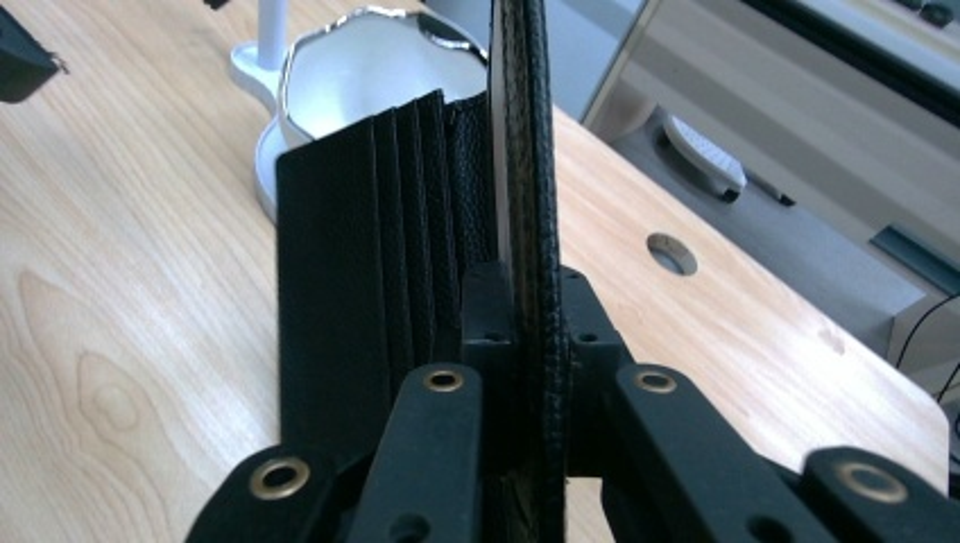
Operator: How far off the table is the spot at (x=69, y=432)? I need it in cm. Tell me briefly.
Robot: Relative to the table, the height of the spot at (x=69, y=432) is 0.0 cm.
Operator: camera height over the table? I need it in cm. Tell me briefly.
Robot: The camera is 23.6 cm above the table.
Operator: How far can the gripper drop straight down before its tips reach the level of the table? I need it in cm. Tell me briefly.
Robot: The fingertips are 15.6 cm off the table.
